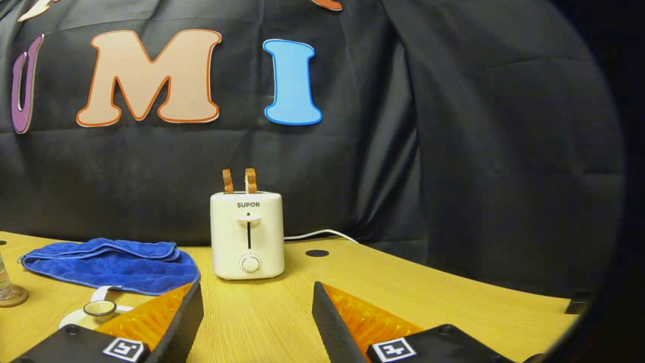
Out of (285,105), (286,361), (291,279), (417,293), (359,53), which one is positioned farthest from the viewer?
(359,53)

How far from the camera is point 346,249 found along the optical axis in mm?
619

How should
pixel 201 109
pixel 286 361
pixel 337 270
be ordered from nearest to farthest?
pixel 286 361 → pixel 337 270 → pixel 201 109

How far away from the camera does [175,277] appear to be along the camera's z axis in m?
0.340

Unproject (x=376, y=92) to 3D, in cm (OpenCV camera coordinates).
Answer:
(19.1, -32.2, 74.9)

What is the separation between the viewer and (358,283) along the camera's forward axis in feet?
1.290

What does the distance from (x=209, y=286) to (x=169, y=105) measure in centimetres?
48.3

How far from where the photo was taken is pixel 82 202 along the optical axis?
0.394 metres

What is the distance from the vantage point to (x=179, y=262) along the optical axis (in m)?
0.417

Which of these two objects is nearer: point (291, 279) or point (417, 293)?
point (417, 293)

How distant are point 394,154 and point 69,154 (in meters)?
0.930

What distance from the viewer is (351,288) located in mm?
373

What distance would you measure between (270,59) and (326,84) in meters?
0.186

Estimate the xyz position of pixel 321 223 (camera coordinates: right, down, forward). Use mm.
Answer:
(1, 138, 706)

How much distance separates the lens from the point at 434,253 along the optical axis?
2.402 feet

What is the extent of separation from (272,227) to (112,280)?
303 mm

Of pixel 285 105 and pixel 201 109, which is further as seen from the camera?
pixel 285 105

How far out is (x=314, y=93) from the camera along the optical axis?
676 millimetres

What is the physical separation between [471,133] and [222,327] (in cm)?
78.3

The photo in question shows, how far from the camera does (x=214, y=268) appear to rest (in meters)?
0.391

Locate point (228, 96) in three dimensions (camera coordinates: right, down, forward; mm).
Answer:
(-234, -253, 568)

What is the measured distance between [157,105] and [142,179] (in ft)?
0.701
